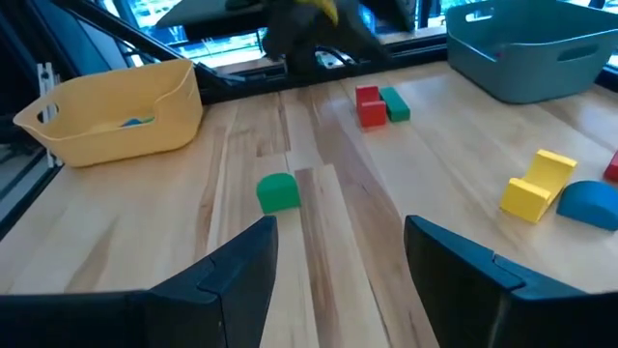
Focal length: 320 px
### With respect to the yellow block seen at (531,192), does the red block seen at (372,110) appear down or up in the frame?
up

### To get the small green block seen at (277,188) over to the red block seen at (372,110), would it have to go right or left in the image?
right

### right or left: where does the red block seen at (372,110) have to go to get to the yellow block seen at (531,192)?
right

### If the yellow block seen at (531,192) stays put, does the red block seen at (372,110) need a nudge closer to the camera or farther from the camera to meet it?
closer

